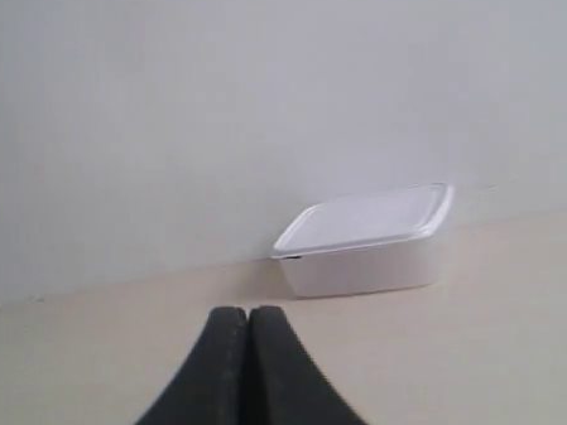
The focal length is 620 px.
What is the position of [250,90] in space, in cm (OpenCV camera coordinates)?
(-3.9, -14.5, 72.8)

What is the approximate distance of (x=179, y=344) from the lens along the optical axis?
0.70 metres

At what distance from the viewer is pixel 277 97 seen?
0.72 meters

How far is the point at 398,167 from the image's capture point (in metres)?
0.72

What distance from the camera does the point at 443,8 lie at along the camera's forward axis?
0.63m

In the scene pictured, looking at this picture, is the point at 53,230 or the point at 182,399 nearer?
the point at 182,399

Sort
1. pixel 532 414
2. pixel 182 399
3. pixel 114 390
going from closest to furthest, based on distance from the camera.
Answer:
1. pixel 182 399
2. pixel 532 414
3. pixel 114 390

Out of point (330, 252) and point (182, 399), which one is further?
point (330, 252)

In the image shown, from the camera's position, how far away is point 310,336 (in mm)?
636

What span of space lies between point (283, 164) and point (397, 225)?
17.8 cm

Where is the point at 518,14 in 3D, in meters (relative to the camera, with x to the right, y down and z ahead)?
(0.225, -0.191, 0.610)

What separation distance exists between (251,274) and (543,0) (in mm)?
452

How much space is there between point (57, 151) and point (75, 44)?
6.18 inches

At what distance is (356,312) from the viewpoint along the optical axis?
0.65m

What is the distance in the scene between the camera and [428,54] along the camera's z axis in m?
0.65

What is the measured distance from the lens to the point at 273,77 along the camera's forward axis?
2.339ft

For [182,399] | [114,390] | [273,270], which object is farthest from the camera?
[273,270]

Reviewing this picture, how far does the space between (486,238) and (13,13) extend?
62.5 cm

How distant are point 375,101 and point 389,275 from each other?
0.632 ft

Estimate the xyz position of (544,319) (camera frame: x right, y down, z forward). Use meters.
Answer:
(0.215, 0.088, 0.540)

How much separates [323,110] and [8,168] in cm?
46.4

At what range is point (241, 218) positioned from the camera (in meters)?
0.82
